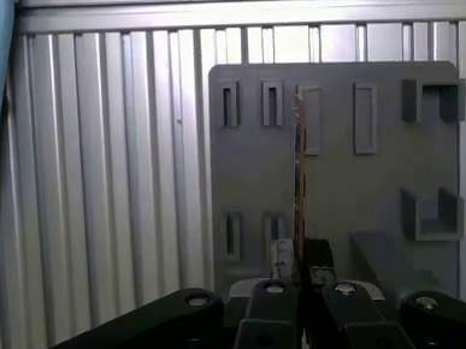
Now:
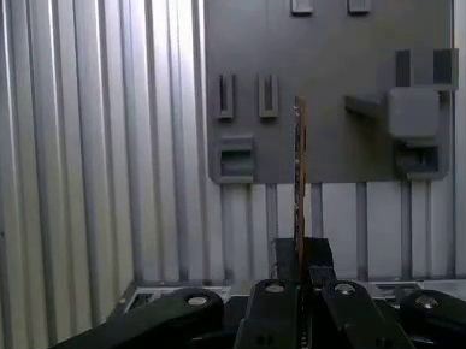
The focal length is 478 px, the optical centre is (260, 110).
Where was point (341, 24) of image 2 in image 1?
[347, 163]
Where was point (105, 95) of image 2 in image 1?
[112, 229]
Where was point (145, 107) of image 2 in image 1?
[151, 240]
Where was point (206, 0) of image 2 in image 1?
[212, 137]
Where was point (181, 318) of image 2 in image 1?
on the gripper
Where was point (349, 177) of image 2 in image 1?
hidden
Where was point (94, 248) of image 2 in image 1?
out of view
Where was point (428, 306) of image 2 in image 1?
on the gripper
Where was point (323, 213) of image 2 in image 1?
hidden
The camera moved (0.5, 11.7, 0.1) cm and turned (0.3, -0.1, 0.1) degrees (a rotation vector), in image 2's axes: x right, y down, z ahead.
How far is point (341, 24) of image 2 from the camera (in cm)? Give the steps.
Match in image 1: (347, 163)
Lens distortion: small
Corrected for the turn = (347, 163) rotated by (-0.3, 0.1, -0.1) degrees = (348, 165)
Parallax in y = 165 - 24 = 141 px
Pixels from centre = 165 - 110 = 55 px
Depth = (focal length * move down - pixels from centre * move ahead) / parallax = (478 * 11.7 - 55 * 0.1) / 141 = (5592.6 - 5.5) / 141 = 5587.1 / 141 = 39.6 cm
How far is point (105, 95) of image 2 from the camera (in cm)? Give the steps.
Match in image 1: (112, 229)
Lens distortion: small
Corrected for the turn = (112, 229) rotated by (-0.3, 0.1, -0.1) degrees = (113, 232)
Parallax in y = 232 - 95 = 137 px
Pixels from centre = 232 - 110 = 122 px
Depth = (focal length * move down - pixels from centre * move ahead) / parallax = (478 * 11.7 - 122 * 0.1) / 137 = (5592.6 - 12.2) / 137 = 5580.4 / 137 = 40.7 cm
